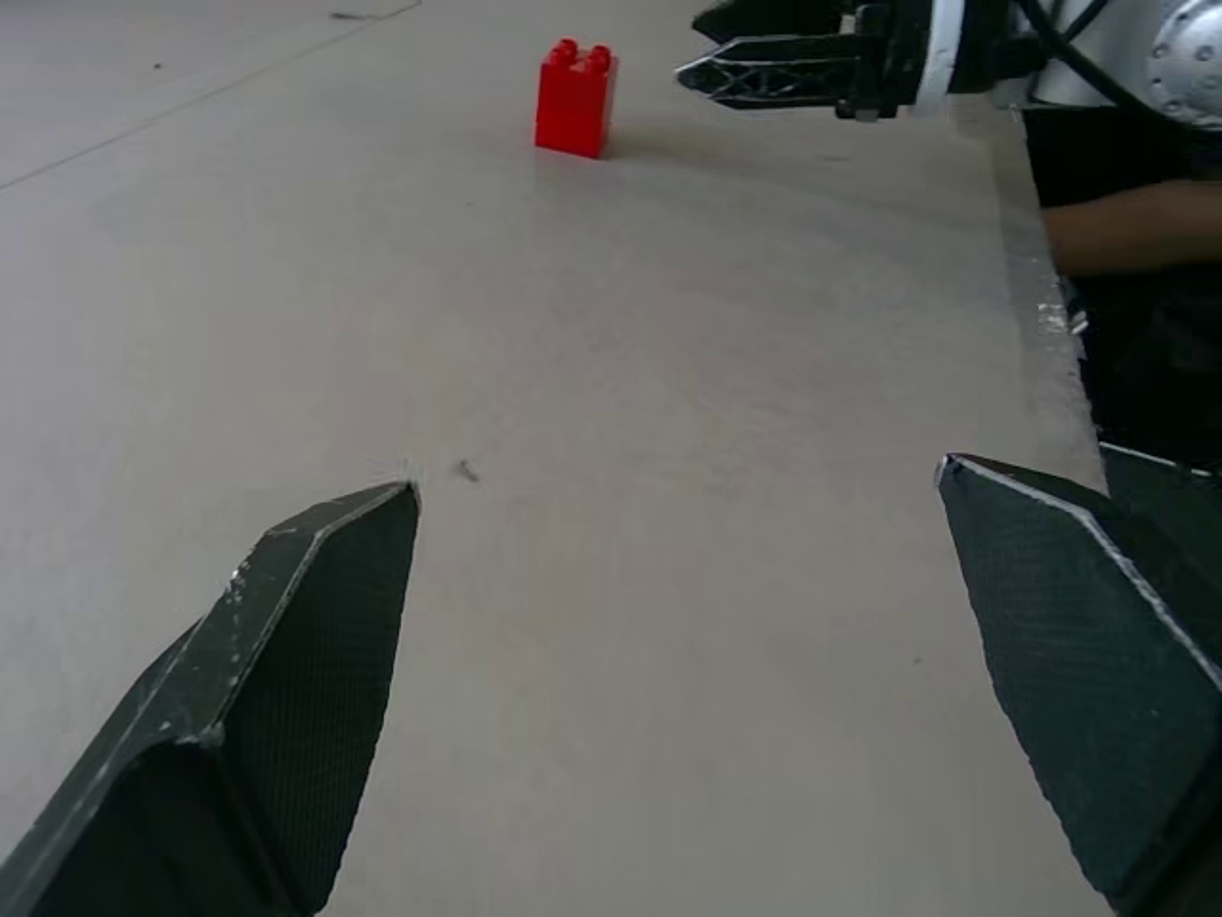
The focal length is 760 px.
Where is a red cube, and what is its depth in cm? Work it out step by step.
Position in the image: (573, 96)
Edge pixels: (564, 152), (583, 49)
Apparent span = sqrt((583 - 564)^2 + (152 - 49)^2) = 105 px
Real span: about 4.8 cm
Distance from the camera = focal length * real span / apparent span = 760 * 4.8 / 105 = 34.7 cm
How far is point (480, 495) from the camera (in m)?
0.20
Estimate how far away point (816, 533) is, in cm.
19.9
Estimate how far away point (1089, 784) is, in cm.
7.1
